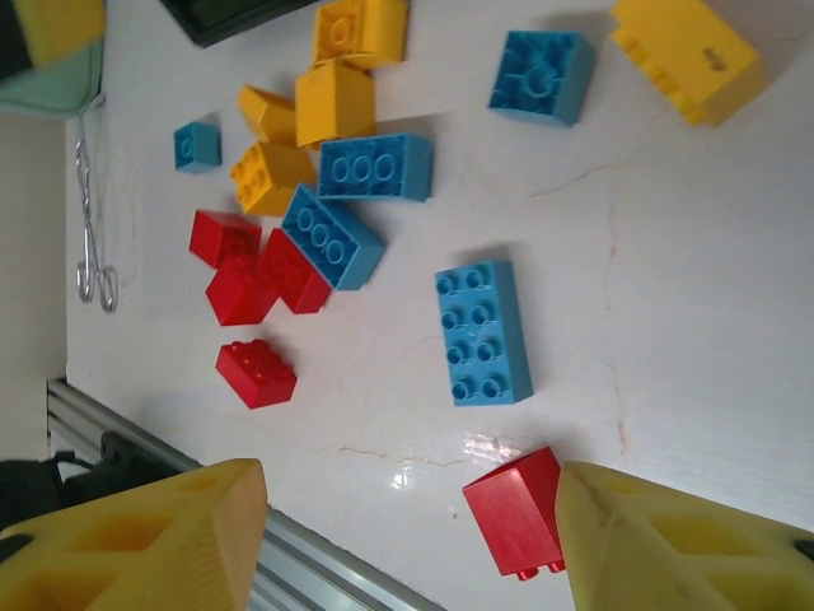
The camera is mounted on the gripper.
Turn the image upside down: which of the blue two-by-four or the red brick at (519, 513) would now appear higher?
The red brick.
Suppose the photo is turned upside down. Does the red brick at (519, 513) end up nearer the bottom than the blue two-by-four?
No.
